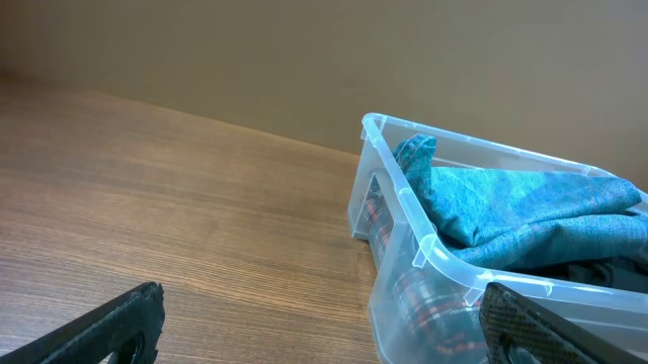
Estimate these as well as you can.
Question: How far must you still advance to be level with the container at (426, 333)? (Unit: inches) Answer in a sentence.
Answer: To be level with the container at (426, 333), the gripper must still advance 3 inches.

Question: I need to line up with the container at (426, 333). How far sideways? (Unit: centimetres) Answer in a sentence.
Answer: The left-right offset of the container at (426, 333) with respect to the end effector is 7 centimetres right.

